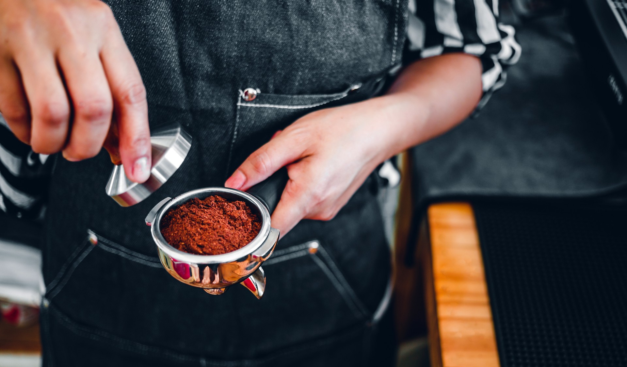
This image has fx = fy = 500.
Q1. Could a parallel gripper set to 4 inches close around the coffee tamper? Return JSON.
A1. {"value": true}

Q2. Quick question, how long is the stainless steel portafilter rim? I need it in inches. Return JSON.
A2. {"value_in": 3}

